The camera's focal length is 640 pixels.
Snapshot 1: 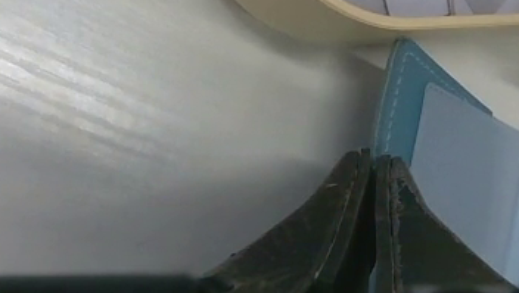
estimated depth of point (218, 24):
16.7cm
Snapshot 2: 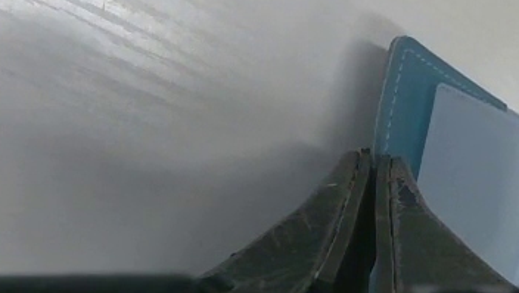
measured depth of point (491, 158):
17.2cm
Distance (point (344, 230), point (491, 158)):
9.1cm
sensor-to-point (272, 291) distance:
7.5cm
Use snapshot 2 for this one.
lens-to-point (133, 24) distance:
15.0cm
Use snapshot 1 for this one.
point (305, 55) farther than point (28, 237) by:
2.5cm
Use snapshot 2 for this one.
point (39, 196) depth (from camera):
14.8cm
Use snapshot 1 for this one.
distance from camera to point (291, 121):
17.5cm
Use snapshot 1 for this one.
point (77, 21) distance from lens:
15.5cm
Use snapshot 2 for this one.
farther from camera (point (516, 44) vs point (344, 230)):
Point (516, 44)
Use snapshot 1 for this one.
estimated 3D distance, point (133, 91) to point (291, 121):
4.1cm
